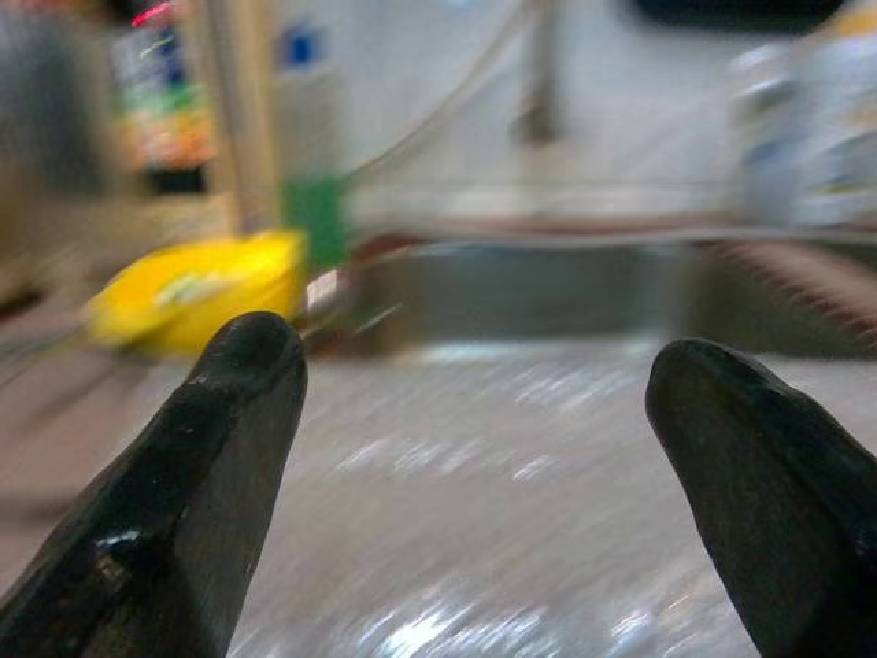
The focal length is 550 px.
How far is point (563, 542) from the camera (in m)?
0.199
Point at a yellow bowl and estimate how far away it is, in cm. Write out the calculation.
Pixel: (171, 300)
Opposite edges: (86, 313), (304, 282)
Size in pixels = √((304 - 86)² + (313 - 282)²) = 220 px
Physical size ≈ 13.1 cm
Depth = focal length · physical size / size in pixels = 550 · 13.1 / 220 = 32.8 cm
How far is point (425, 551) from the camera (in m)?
0.196
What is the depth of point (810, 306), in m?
0.468
